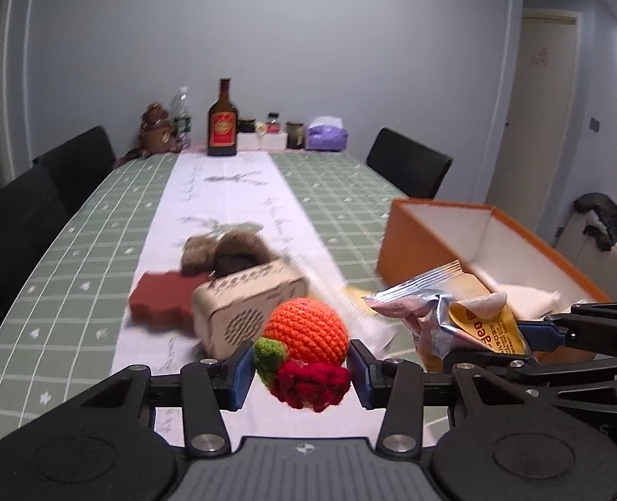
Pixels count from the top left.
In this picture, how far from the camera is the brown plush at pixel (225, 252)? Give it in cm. 37 centimetres.
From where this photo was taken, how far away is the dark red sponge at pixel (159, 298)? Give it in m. 0.34 metres.
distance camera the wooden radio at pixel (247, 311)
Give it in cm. 30 centimetres.
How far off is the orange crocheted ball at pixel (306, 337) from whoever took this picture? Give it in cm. 13 centimetres.
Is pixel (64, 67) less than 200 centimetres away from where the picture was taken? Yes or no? Yes.
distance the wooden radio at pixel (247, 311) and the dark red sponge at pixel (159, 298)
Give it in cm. 12 centimetres.
